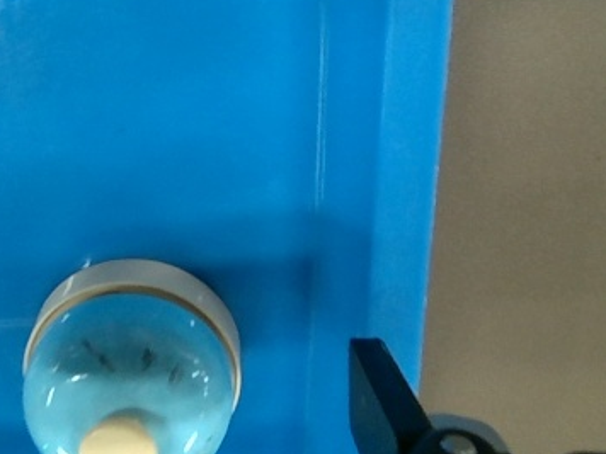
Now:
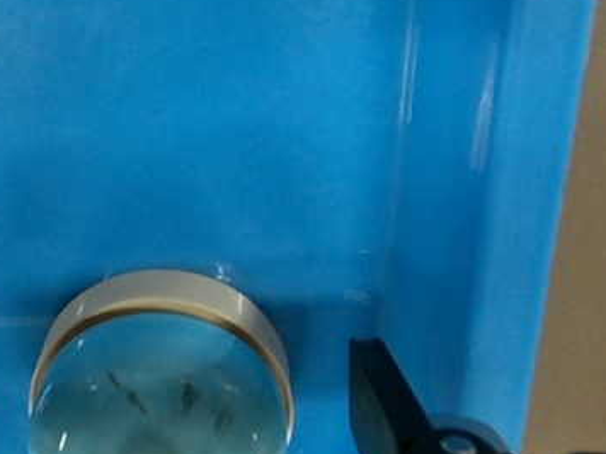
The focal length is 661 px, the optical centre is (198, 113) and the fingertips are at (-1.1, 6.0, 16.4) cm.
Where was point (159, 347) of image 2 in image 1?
[125, 320]
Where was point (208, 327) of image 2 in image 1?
[164, 303]
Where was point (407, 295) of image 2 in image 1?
[331, 253]
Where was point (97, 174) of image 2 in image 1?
[75, 180]
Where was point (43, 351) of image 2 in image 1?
[35, 326]
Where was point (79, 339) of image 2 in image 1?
[62, 316]
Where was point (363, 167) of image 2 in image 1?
[291, 159]
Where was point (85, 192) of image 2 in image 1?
[66, 196]
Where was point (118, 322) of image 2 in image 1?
[92, 302]
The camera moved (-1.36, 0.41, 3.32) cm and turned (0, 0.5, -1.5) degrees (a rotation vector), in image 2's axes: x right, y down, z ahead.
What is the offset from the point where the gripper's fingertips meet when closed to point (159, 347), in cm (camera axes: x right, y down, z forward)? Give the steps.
In image 1: (125, 320)
Lens distortion: small
Without the rotation = (125, 320) rotated by (0, -0.5, 1.5) degrees = (114, 318)
Disparity in x = 114 - 159 = -45 px
Pixels from centre = 114 - 198 = -84 px
Depth = (focal length · move right - pixels from centre · move ahead) / disparity = (661 · (-1.36) - (-84) · 3.32) / (-45) = (-898.96 - (-278.88)) / (-45) = -620.08 / (-45) = 13.8 cm
Right of the camera = (x - centre x) · depth / focal length = (159 - 198) · 13.8 / 661 = -0.8 cm
Down from the camera = (y - centre y) · depth / focal length = (347 - 113) · 13.8 / 661 = 4.9 cm
From the fingertips = (right, down, depth) - fingertips = (-0.8, 4.9, 13.8) - (-1.1, 6.0, 16.4) = (0.3, -1.1, -2.6) cm
If I closed now, would that point be between the fingertips? maybe
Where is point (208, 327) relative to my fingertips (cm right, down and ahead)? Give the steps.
In image 1: (164, 303)
Lens distortion: small
Without the rotation = (164, 303) rotated by (0, -0.5, 1.5) degrees = (153, 302)
Disparity in x = 153 - 208 = -55 px
Pixels from centre = 153 - 198 = -45 px
Depth = (focal length · move right - pixels from centre · move ahead) / disparity = (661 · (-1.36) - (-45) · 3.32) / (-55) = (-898.96 - (-149.4)) / (-55) = -749.56 / (-55) = 13.6 cm
Right of the camera = (x - centre x) · depth / focal length = (208 - 198) · 13.6 / 661 = 0.2 cm
Down from the camera = (y - centre y) · depth / focal length = (327 - 113) · 13.6 / 661 = 4.4 cm
From the fingertips = (right, down, depth) - fingertips = (0.2, 4.4, 13.6) - (-1.1, 6.0, 16.4) = (1.3, -1.6, -2.8) cm
If I closed now, would that point be between the fingertips? no
